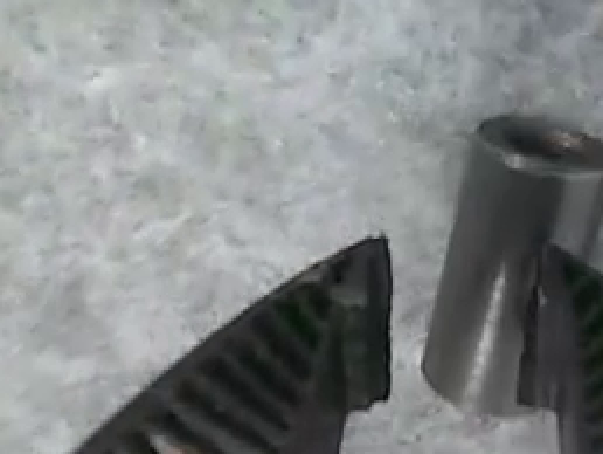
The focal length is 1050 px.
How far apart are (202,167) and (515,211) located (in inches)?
1.71

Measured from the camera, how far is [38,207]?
0.147 m

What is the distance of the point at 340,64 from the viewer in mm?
133

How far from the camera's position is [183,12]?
0.134 metres

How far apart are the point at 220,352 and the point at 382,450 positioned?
2.05 inches

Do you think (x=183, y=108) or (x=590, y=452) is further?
(x=183, y=108)

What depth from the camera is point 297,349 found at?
0.111 m

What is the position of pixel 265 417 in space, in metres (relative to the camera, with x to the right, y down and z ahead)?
(-0.003, 0.017, 0.103)

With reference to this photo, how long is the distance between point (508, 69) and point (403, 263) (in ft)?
0.099

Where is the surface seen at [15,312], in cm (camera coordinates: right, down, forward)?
(-3.8, 1.1, 15.3)

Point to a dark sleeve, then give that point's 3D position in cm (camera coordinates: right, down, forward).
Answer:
(515, 251), at (2.5, 0.3, 12.2)

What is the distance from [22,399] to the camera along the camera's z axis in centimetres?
15.8

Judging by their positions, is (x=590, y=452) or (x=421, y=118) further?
(x=421, y=118)

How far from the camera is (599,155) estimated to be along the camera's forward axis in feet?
0.412

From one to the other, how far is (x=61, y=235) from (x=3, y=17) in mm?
29

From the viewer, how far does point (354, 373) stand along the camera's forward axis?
11.7cm

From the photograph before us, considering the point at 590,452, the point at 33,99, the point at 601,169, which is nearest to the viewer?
the point at 590,452

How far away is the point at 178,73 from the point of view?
137 mm
